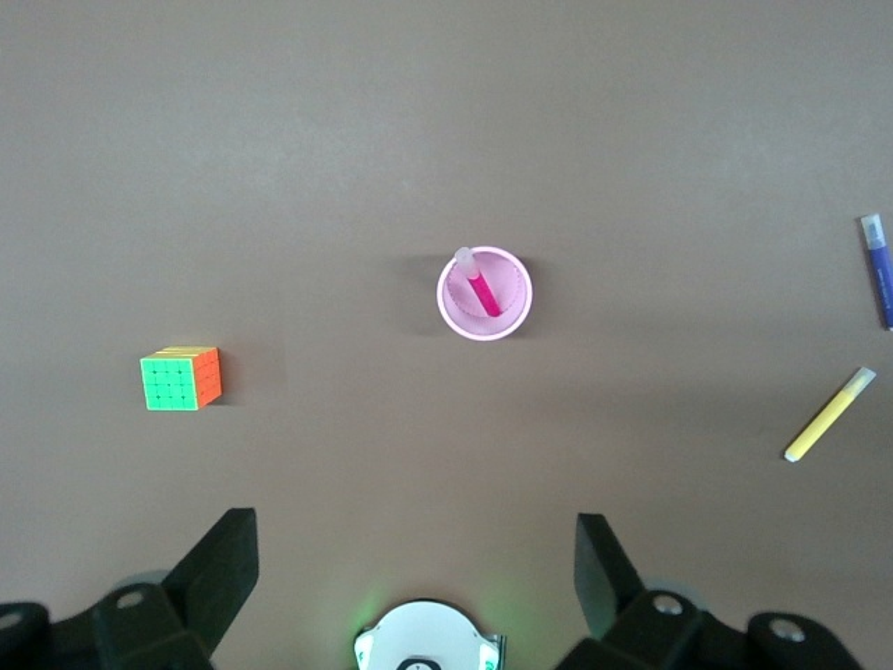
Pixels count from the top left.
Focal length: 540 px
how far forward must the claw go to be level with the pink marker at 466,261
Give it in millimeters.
344
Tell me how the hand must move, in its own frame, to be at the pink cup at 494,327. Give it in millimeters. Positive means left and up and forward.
[-55, +42, +391]
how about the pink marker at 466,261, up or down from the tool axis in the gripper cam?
up
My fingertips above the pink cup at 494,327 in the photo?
no
